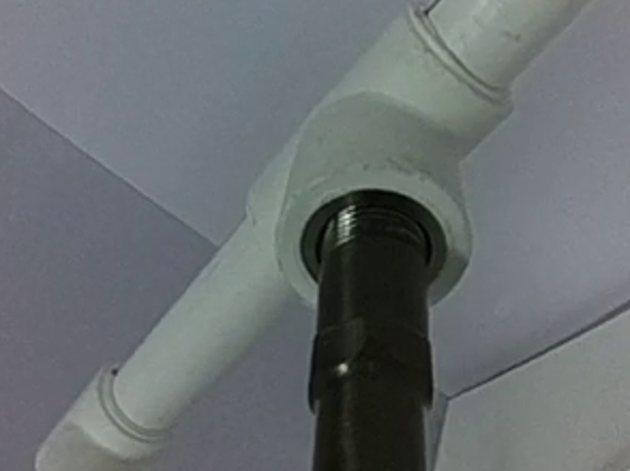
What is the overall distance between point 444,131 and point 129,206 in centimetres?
62.2

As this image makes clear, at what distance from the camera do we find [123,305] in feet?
2.228

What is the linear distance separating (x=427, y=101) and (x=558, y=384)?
1.904ft

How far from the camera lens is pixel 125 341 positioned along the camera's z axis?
66.3 centimetres

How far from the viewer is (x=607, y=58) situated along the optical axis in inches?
19.65

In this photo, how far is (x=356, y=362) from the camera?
107 mm

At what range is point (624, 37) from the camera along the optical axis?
48.4 cm

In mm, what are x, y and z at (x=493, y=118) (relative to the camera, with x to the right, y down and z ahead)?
(39, -25, 157)

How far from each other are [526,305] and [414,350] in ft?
2.036

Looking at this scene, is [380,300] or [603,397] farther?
[603,397]

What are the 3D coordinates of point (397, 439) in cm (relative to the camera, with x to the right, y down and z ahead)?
(1.1, 2.7, 9.6)

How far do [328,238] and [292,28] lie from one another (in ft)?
1.496

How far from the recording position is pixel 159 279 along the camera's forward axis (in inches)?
28.20

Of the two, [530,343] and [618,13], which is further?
[530,343]

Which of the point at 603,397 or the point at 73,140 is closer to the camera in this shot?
the point at 603,397

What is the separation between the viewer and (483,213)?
0.637 meters

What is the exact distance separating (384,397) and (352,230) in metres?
0.039

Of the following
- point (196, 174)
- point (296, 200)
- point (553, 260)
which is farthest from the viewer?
point (196, 174)

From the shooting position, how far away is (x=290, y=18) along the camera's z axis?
1.827 ft

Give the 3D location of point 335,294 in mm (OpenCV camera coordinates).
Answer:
(3, 10, 122)

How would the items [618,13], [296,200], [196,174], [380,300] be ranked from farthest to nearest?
[196,174] > [618,13] > [296,200] > [380,300]

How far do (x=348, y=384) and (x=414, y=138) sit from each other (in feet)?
0.196

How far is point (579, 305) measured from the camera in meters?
0.681
